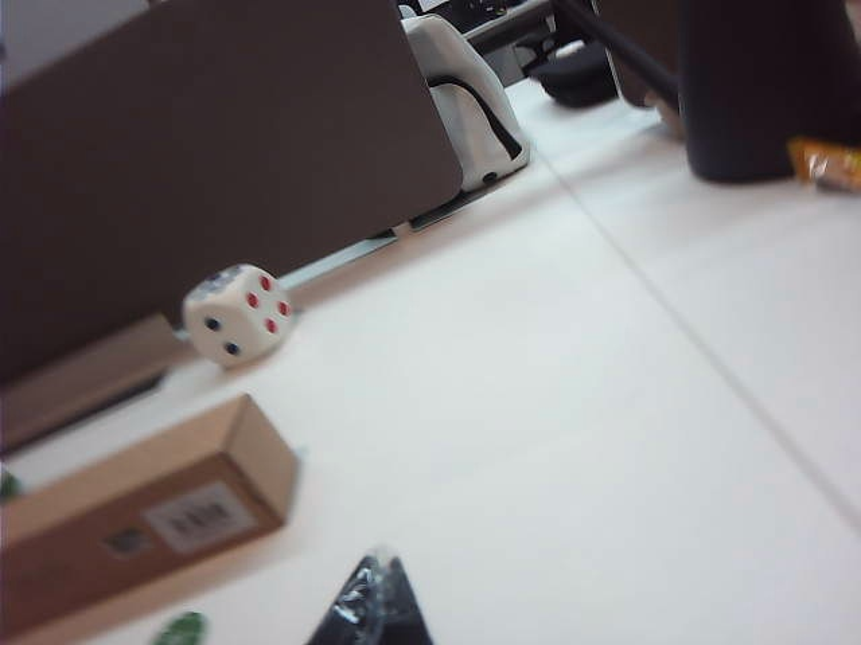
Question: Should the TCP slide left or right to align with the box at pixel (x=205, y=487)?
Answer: left

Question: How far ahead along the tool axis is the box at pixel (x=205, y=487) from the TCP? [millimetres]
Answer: 201 millimetres

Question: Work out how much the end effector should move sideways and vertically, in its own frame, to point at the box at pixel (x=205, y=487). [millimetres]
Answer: 137 millimetres left, then 200 millimetres down

